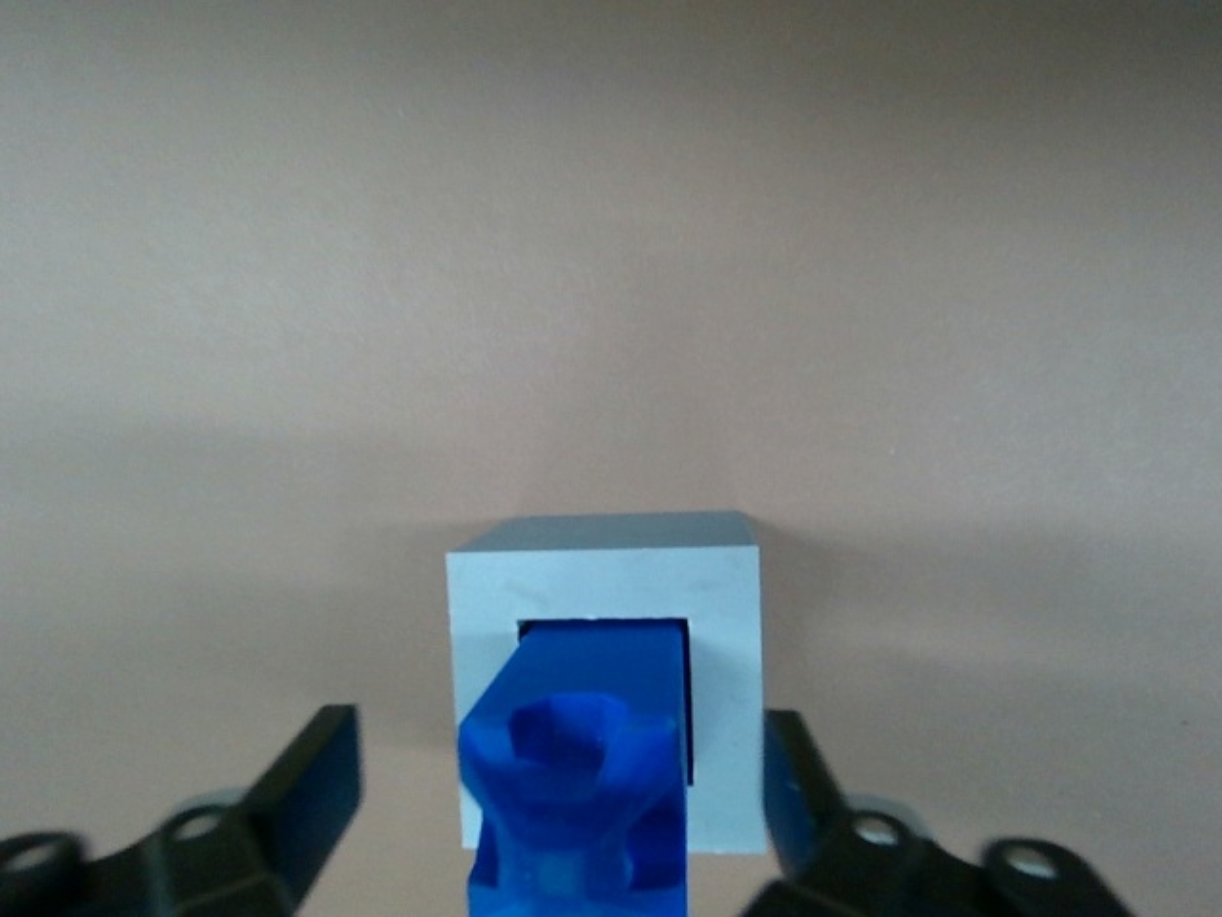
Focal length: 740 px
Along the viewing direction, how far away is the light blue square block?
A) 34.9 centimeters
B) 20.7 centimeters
B)
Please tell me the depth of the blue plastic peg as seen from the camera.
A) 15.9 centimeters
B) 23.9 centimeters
A)
